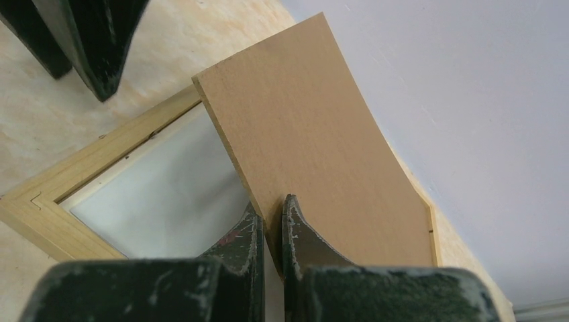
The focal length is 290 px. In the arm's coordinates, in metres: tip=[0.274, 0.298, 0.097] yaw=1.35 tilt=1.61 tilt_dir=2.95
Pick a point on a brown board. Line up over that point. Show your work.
Brown board: pixel (308, 150)
Spot straight below the gripper: (200, 256)
Gap right in the picture: about 0.026 m
Gap up in the picture: about 0.054 m
Picture right, in the arm's axes = (cos(yaw), sin(yaw)) = (cos(1.35), sin(1.35)) = (0.219, 0.976)
Picture up, in the arm's axes = (-sin(yaw), cos(yaw)) = (-0.976, 0.219)
Move = gap right * picture right + gap up * picture up = 0.026 * (0.219, 0.976) + 0.054 * (-0.976, 0.219) = (-0.047, 0.037) m
Target = tip + move = (0.274, 0.298) + (-0.047, 0.037) = (0.227, 0.335) m
Distance to move = sqrt((-0.047)^2 + 0.037^2) = 0.060 m
Lined up before moving (within 0.02 m)? 0.060 >= 0.02, so no
